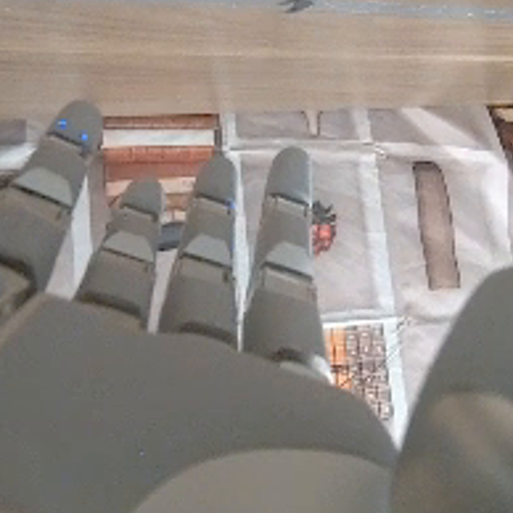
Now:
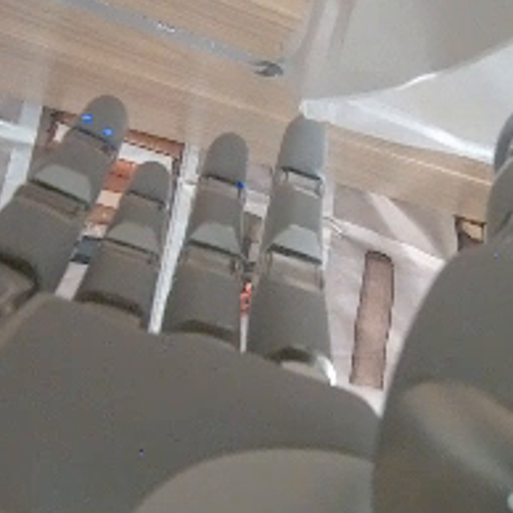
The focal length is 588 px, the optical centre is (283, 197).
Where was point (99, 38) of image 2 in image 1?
[134, 27]
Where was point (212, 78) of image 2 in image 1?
[243, 33]
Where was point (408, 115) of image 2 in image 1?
out of view
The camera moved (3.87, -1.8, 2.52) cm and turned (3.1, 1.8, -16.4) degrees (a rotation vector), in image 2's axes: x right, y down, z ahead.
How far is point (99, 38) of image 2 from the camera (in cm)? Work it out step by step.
Same point in image 1: (134, 27)
Lens distortion: small, but non-square pixels can throw off triangulation
Depth ~ 40.7 cm
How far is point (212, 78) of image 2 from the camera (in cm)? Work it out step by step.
Same point in image 1: (243, 33)
Lens distortion: small, but non-square pixels can throw off triangulation
Depth ~ 44.8 cm
